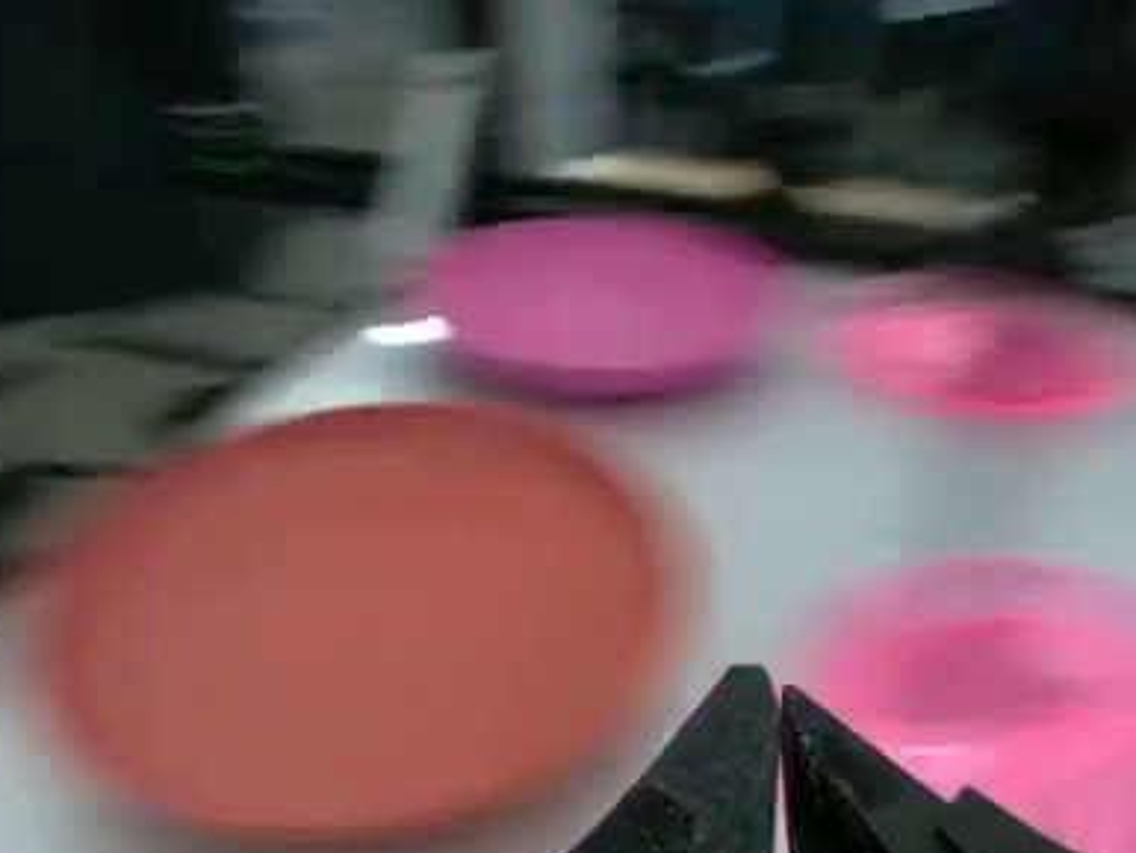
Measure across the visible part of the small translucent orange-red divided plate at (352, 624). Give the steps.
Real size ≈ 18.7 cm
Opposite edges: (47, 703), (666, 548)
Size in the image = √((666 - 47)² + (703 - 548)²) = 638 px
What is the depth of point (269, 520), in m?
0.343
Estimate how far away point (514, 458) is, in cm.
36.7
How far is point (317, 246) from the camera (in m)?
0.570
